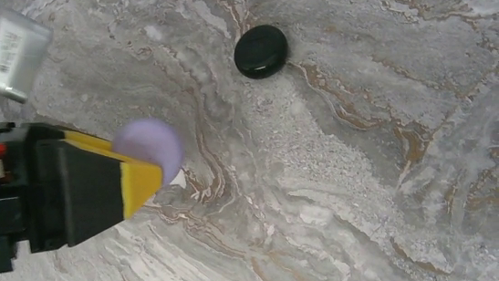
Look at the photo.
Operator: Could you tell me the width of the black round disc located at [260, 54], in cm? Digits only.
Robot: 4.8
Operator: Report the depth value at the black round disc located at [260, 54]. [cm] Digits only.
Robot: 31.0
